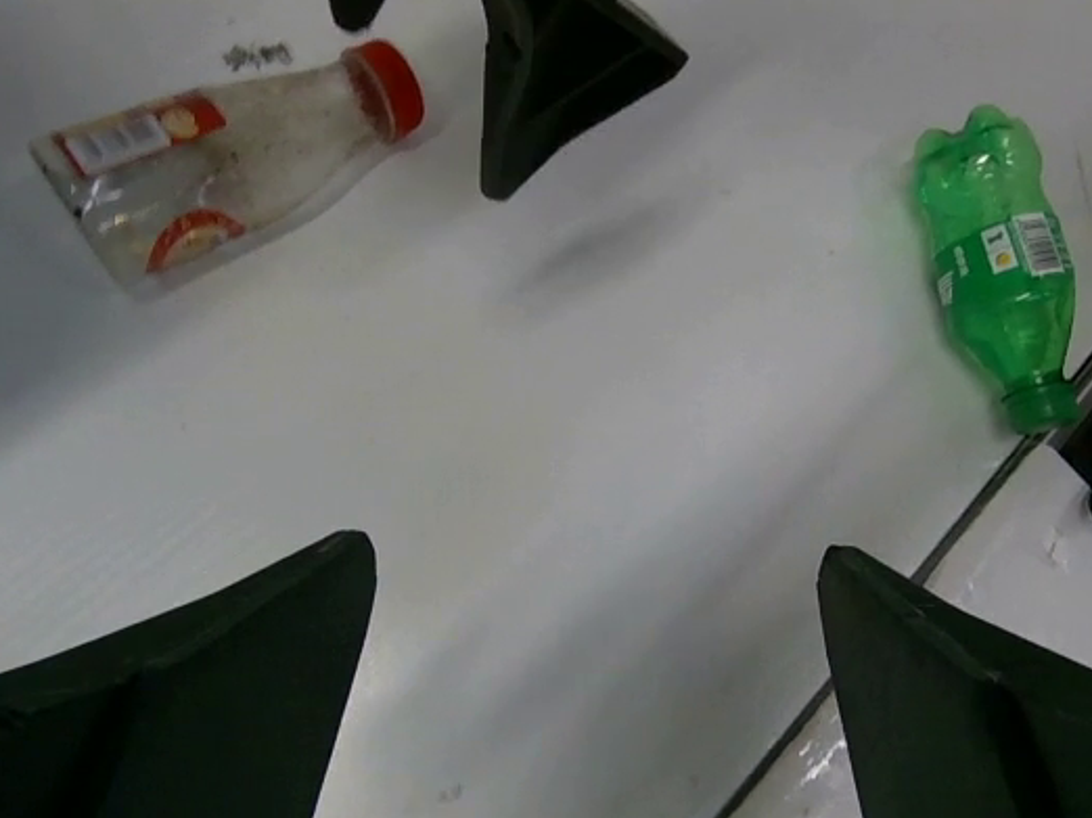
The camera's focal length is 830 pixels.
A curtain is raised over the photo from its bottom edge. Which of the red cap seen at (385, 63) or the green plastic bottle seen at (998, 247) gets covered first? The green plastic bottle
If someone named the wrong side of the red cap seen at (385, 63) for the green plastic bottle seen at (998, 247) from the camera's view, which side would the error say: left or right? Left
Should a gripper that must stay clear of the red cap seen at (385, 63) avoid moving left from the green plastic bottle seen at (998, 247), as seen by the camera? Yes
